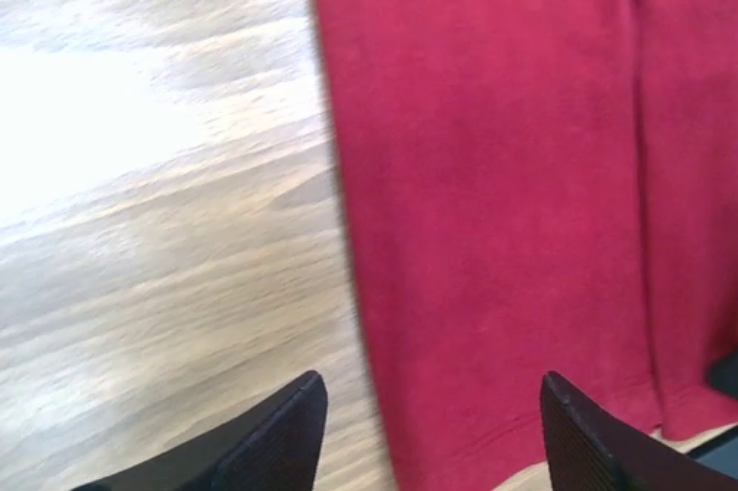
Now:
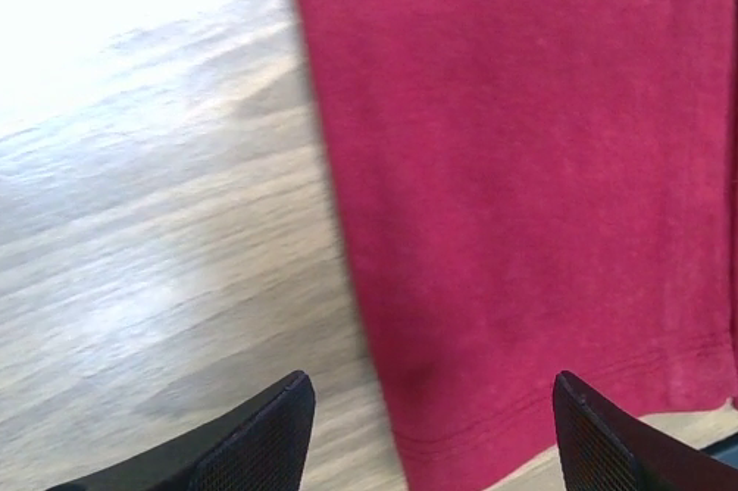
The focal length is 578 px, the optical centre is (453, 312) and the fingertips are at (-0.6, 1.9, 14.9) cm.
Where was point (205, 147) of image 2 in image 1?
[246, 230]
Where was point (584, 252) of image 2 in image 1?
[539, 310]
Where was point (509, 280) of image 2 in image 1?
[484, 332]
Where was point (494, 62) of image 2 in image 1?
[471, 170]
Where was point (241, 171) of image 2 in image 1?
[273, 248]
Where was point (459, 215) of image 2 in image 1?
[446, 281]
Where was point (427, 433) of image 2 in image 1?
[422, 455]
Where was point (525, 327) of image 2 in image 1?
[496, 369]
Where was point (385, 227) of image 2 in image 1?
[392, 289]
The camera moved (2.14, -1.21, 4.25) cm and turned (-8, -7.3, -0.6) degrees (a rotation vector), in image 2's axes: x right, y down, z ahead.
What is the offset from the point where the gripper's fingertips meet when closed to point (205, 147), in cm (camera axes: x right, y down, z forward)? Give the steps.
Match in image 1: (246, 230)
Lens distortion: small
Without the rotation = (246, 230) rotated by (8, 7.3, 0.6) degrees = (322, 148)
Shift in x = 322 - 205 = 117 px
Pixels from centre = 322 - 453 = -131 px
Depth = (focal length · move right - pixels from centre · move ahead) / shift = (578 · 2.14 - (-131) · 4.25) / 117 = (1236.92 - (-556.75)) / 117 = 1793.67 / 117 = 15.3 cm
Right of the camera = (x - centre x) · depth / focal length = (205 - 453) · 15.3 / 578 = -6.6 cm
Down from the camera = (y - centre y) · depth / focal length = (147 - 312) · 15.3 / 578 = -4.4 cm
Offset = (right, down, depth) - fingertips = (-6.6, -4.4, 15.3) - (-0.6, 1.9, 14.9) = (-6.0, -6.3, 0.4) cm
If I closed now, would that point be between the fingertips? no
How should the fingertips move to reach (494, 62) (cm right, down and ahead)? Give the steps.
Match in image 1: (471, 170)
Lens distortion: small
Without the rotation = (471, 170) rotated by (8, 7.3, 0.6) degrees = (550, 79)
Shift in x = 550 - 494 = 56 px
Pixels from centre = 550 - 453 = 97 px
Depth = (focal length · move right - pixels from centre · move ahead) / shift = (578 · 2.14 - 97 · 4.25) / 56 = (1236.92 - 412.25) / 56 = 824.67 / 56 = 14.7 cm
Right of the camera = (x - centre x) · depth / focal length = (494 - 453) · 14.7 / 578 = 1.0 cm
Down from the camera = (y - centre y) · depth / focal length = (62 - 312) · 14.7 / 578 = -6.4 cm
Offset = (right, down, depth) - fingertips = (1.0, -6.4, 14.7) - (-0.6, 1.9, 14.9) = (1.6, -8.3, -0.2) cm
If I closed now, would that point be between the fingertips? no
